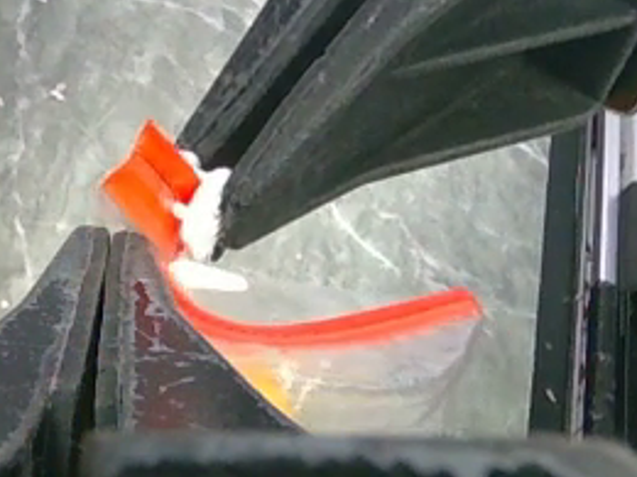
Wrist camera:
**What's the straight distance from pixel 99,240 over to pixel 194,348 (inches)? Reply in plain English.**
From pixel 99,240 to pixel 194,348 it is 1.7 in.

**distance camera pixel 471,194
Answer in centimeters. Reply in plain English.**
In camera coordinates, pixel 471,194 has a depth of 56.8 cm.

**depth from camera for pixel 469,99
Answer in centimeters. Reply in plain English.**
The camera sees pixel 469,99 at a depth of 17.8 cm.

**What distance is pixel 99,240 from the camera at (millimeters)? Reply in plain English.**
Seen from the camera, pixel 99,240 lies at a depth of 135 mm.

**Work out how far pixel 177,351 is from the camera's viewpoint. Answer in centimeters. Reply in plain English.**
The camera is separated from pixel 177,351 by 9.7 cm.

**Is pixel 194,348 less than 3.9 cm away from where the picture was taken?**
no

